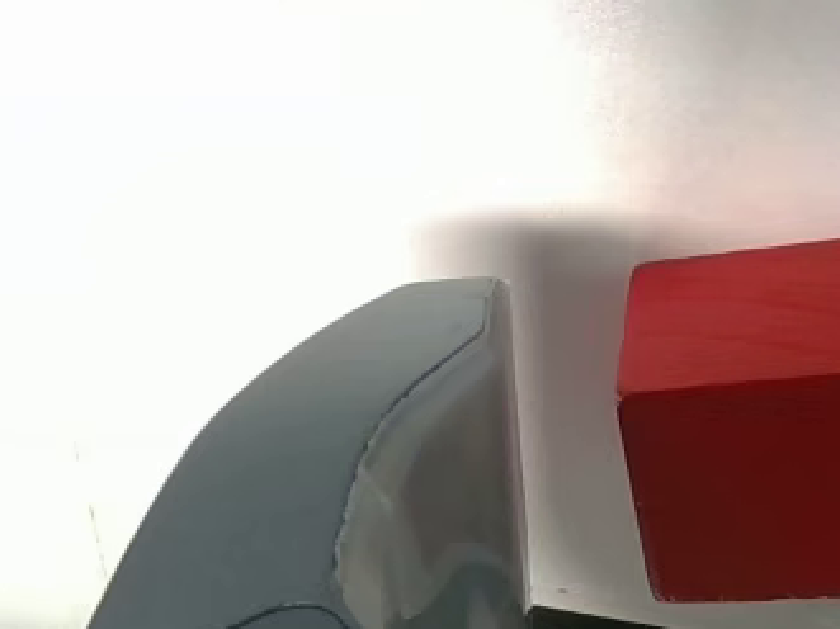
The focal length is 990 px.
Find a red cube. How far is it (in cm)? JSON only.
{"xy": [770, 391], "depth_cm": 12.9}
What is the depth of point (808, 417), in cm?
13.0
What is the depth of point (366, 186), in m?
0.168
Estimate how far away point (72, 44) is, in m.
0.162
